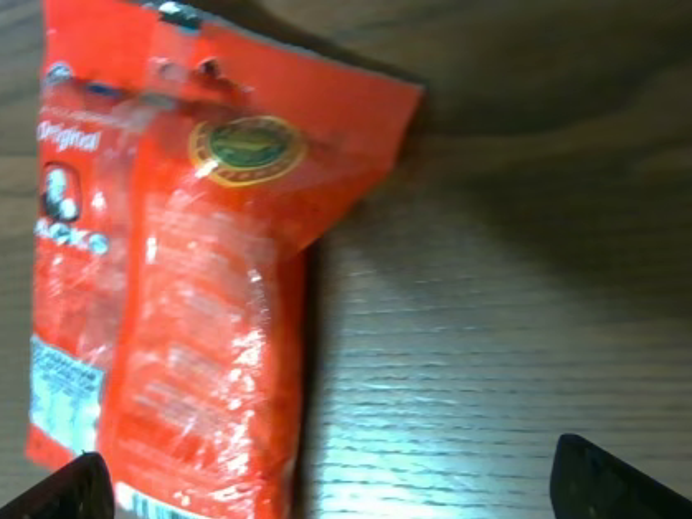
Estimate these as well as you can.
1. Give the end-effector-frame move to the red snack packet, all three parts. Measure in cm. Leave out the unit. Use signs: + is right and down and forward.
-2.6, -5.1, 6.7
